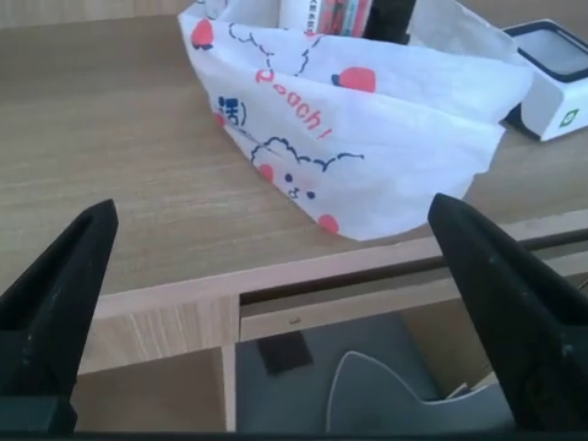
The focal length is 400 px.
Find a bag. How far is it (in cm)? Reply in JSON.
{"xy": [360, 118], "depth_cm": 26.8}
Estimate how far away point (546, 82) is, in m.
0.358
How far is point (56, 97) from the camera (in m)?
0.423
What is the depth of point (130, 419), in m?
0.748
